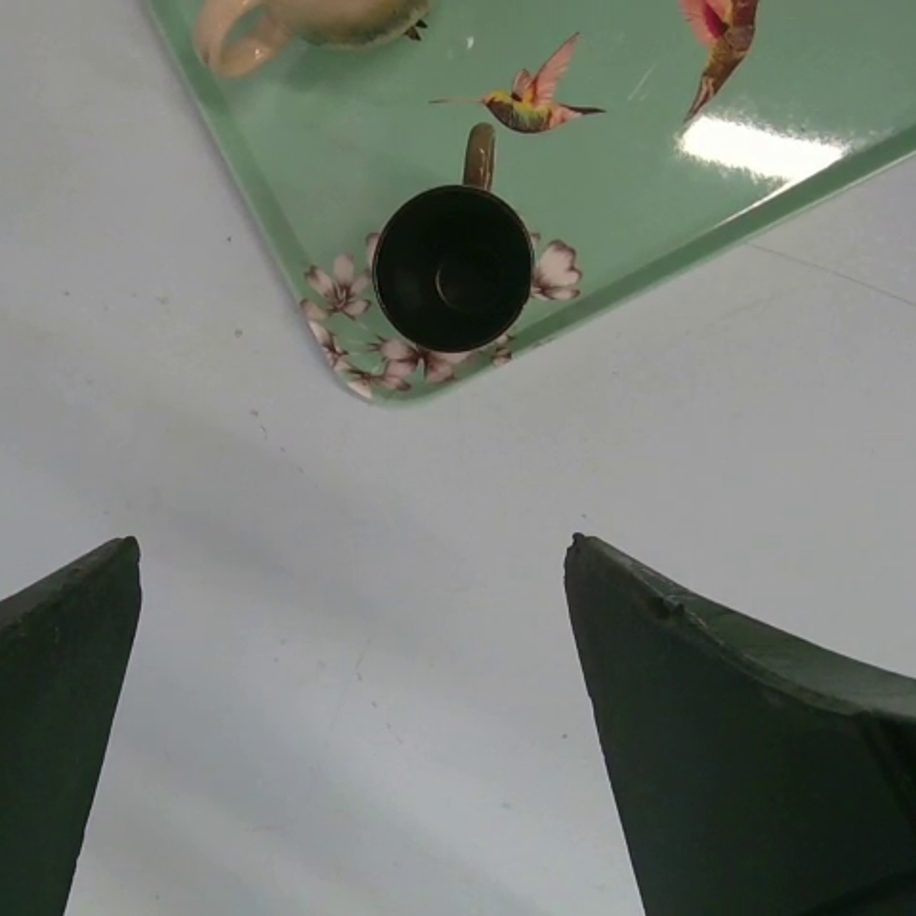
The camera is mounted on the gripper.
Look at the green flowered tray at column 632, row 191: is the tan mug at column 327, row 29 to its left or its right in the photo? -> left
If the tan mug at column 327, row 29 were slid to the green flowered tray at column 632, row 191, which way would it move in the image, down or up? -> down
